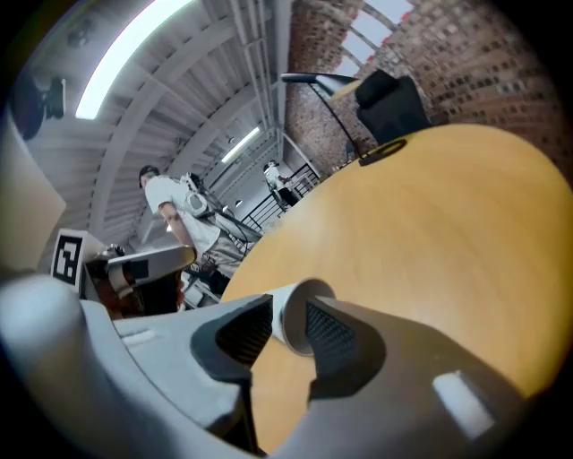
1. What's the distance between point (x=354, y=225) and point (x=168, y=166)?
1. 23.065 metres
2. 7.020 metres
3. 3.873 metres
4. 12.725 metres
3. 3.873 metres
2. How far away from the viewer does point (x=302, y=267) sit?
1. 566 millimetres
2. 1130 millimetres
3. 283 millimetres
3. 283 millimetres
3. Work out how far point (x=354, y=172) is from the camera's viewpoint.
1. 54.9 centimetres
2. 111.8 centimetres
1. 54.9 centimetres
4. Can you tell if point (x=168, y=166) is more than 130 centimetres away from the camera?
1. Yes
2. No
1. Yes
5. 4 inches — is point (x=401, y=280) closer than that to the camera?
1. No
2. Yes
1. No
